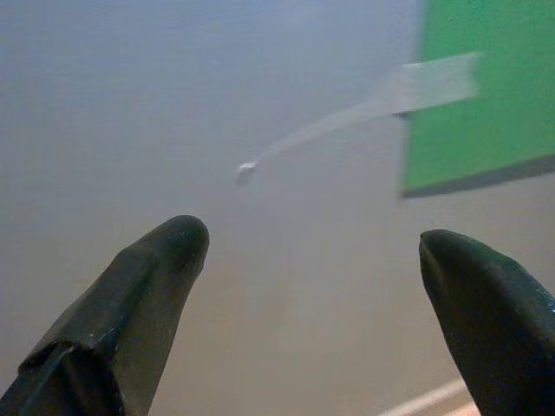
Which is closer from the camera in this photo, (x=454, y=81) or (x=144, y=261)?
(x=144, y=261)

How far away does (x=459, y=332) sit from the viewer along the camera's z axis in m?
0.08

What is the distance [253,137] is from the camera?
0.30 meters

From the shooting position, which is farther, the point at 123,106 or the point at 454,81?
the point at 454,81

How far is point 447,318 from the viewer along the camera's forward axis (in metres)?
0.09

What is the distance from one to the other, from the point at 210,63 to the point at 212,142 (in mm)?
62

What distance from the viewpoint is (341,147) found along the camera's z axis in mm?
333

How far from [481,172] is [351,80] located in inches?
8.23

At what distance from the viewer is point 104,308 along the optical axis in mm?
61

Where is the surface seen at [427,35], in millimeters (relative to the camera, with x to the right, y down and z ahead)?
(126, -148, 301)

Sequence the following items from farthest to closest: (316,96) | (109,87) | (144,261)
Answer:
(316,96), (109,87), (144,261)

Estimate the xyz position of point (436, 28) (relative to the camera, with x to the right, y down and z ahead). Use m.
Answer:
(0.134, -0.153, 0.301)

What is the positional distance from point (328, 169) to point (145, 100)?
6.76 inches

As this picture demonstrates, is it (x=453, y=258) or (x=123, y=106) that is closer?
(x=453, y=258)

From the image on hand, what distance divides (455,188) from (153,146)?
0.33 m

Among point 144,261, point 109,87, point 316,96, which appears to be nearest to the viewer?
point 144,261

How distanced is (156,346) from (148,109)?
226 mm

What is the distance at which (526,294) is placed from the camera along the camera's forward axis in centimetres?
6.6

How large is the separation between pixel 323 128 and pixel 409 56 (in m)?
0.10

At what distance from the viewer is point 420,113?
33.9 centimetres

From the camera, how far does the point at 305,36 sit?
0.895ft

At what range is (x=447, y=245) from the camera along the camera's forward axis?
0.290ft

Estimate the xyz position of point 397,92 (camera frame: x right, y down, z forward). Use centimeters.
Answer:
(10.7, -10.5, 32.1)
